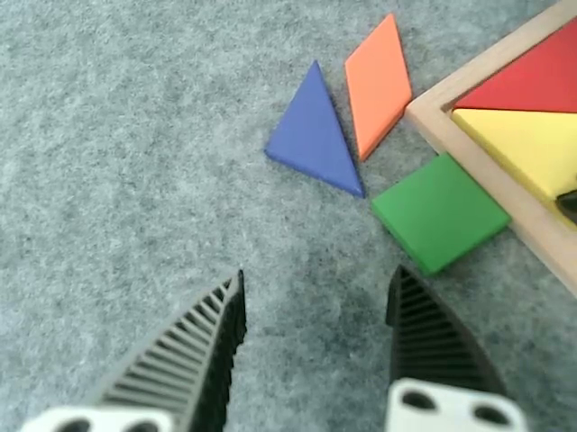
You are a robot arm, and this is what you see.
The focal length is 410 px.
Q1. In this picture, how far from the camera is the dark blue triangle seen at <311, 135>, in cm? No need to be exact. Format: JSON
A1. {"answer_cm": 17}

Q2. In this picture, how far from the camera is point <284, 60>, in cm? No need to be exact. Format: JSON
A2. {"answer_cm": 20}

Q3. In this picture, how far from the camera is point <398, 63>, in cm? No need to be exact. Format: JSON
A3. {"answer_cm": 18}

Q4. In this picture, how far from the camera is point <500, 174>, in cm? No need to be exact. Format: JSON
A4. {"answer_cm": 15}

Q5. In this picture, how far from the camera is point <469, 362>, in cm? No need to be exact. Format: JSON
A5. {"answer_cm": 9}

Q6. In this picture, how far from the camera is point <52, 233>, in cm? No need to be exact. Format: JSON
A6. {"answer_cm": 19}

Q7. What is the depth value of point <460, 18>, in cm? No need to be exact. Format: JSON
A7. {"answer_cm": 19}

